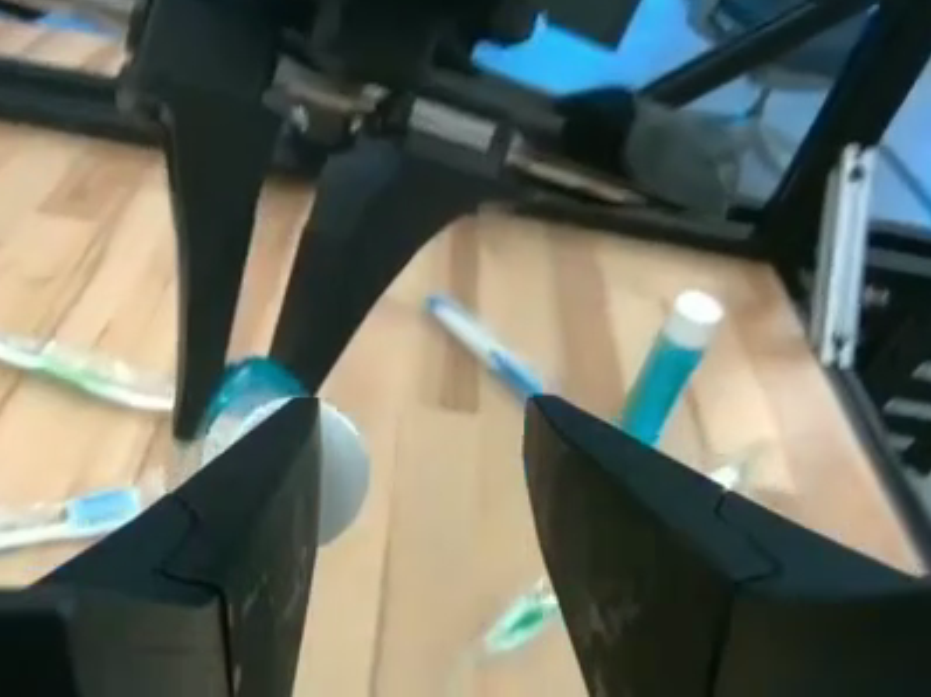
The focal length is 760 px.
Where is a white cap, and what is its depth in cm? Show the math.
Position in the image: (695, 314)
Edge pixels: (681, 344), (706, 294)
Span in pixels = sqrt((706 - 681)**2 + (344 - 294)**2) = 56 px
True span ~ 2.9 cm
Depth = focal length * true span / span in pixels = 760 * 2.9 / 56 = 39.4 cm
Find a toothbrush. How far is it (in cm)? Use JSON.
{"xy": [461, 326], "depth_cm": 46.6}
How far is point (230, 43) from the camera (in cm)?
13.7
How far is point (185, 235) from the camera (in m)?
0.148
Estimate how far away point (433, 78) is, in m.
0.155
